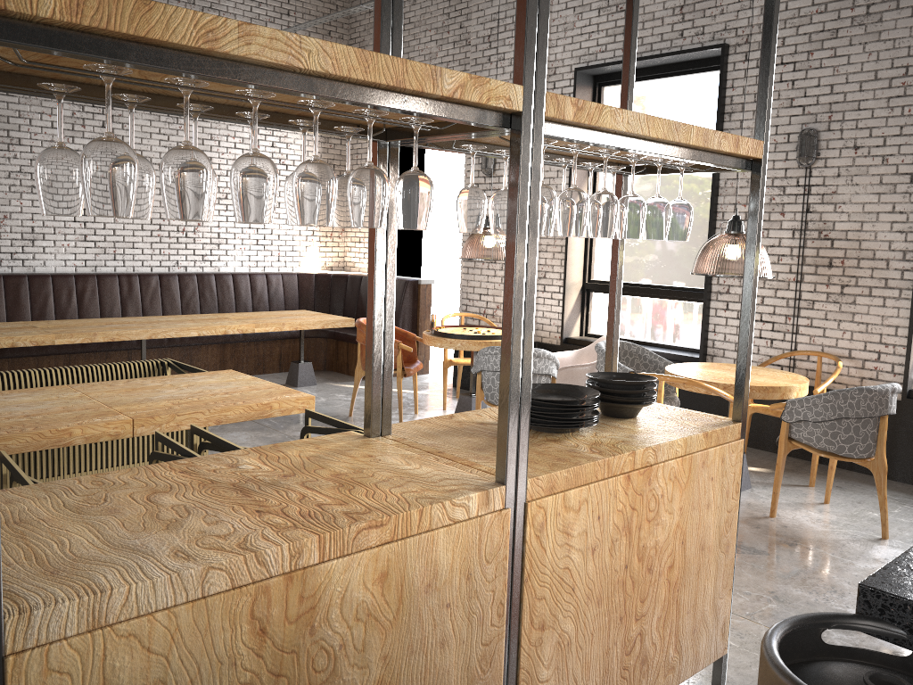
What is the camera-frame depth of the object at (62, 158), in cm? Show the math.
Edges: (56, 83), (60, 216)
Physical span across the line of sight ≈ 27.9 cm
Apparent span = √((60 − 56)² + (216 − 83)²) = 133 px
Focal length ≈ 790 px
Depth = focal length × physical span / apparent span = 790 × 27.9 / 133 = 165.7 cm
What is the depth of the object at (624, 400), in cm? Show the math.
Edges: (600, 399), (655, 400)
Physical span across the line of sight ≈ 20.2 cm
Apparent span = √((655 − 600)² + (400 − 399)²) = 55 px
Depth = focal length × physical span / apparent span = 790 × 20.2 / 55 = 290.1 cm
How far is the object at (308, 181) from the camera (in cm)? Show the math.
Edges: (303, 119), (303, 225)
Physical span across the line of sight ≈ 27.7 cm
Apparent span = 225 − 119 = 106 px
Depth = focal length × physical span / apparent span = 790 × 27.7 / 106 = 206.4 cm
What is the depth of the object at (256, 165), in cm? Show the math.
Edges: (254, 88), (253, 223)
Physical span across the line of sight ≈ 28.3 cm
Apparent span = √((254 − 253)² + (223 − 88)²) = 135 px
Depth = focal length × physical span / apparent span = 790 × 28.3 / 135 = 165.6 cm
